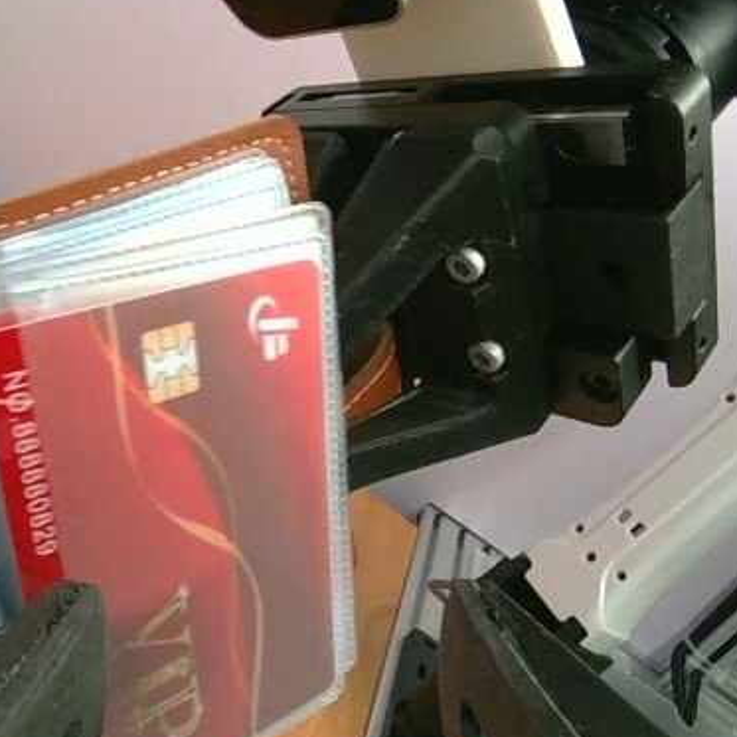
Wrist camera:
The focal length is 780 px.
sideways alignment to the red credit card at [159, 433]	left 1.6 cm
remaining stroke from fingertips to the red credit card	2.2 cm
